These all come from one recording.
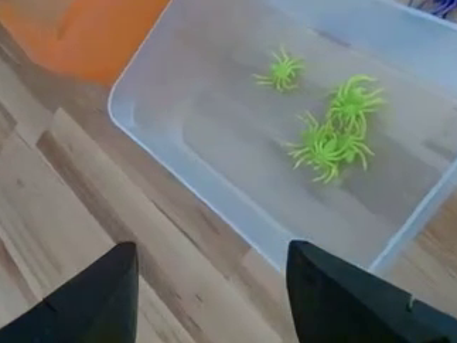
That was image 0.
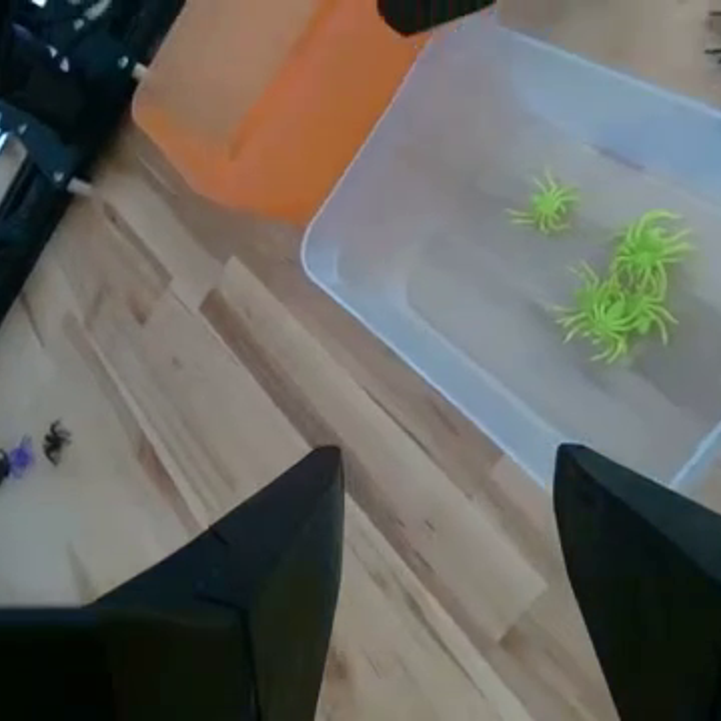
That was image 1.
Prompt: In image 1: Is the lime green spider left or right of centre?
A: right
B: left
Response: A

